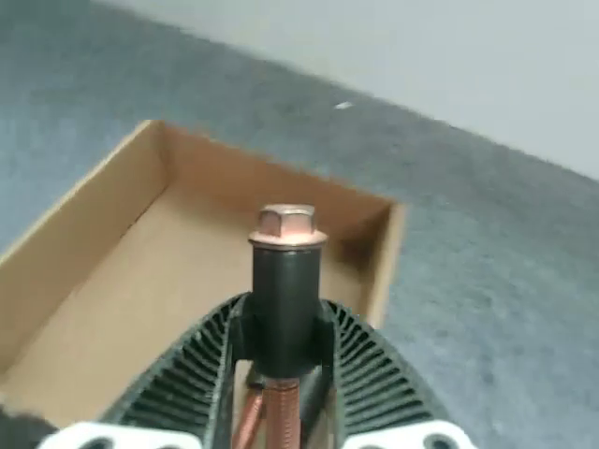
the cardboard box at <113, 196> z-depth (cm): 22.5
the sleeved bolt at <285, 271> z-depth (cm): 10.7
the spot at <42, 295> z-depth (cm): 19.5
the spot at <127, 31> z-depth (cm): 42.6
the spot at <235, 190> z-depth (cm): 26.3
